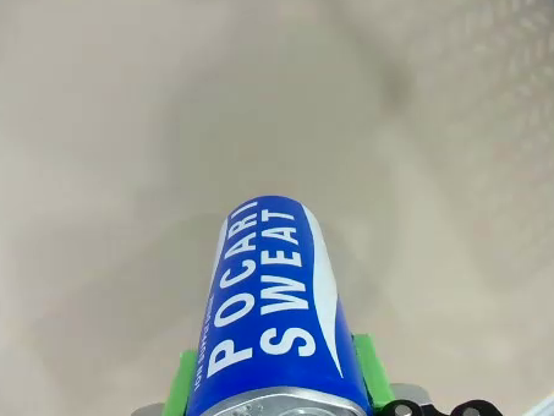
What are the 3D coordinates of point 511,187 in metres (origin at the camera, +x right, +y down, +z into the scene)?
(0.154, -0.014, 0.265)

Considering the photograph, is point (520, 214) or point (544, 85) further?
point (520, 214)

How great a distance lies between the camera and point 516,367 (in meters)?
0.316

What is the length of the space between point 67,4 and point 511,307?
354mm

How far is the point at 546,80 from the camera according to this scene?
244 mm

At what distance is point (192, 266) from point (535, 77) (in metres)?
0.247

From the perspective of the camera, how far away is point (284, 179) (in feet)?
0.820

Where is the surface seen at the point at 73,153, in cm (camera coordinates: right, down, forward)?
(-11.5, -3.2, 23.4)

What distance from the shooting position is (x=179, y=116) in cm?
23.4

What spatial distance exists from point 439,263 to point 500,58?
137mm

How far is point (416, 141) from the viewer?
0.819ft

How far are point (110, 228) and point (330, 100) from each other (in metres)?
0.146

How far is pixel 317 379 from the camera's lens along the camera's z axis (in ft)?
0.319

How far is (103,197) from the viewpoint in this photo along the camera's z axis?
0.243m

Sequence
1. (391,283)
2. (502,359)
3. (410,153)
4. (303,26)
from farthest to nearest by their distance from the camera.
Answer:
(502,359) → (391,283) → (410,153) → (303,26)

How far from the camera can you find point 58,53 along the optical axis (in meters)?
0.215

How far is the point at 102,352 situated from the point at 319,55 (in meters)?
0.234

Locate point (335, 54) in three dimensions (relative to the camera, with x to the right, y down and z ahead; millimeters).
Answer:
(32, -83, 231)

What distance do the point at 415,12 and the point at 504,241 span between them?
16.0 centimetres

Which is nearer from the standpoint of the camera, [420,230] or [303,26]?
[303,26]

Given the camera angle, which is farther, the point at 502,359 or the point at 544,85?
the point at 502,359

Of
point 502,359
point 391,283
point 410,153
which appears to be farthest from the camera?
point 502,359

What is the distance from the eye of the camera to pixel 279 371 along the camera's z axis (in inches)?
3.85
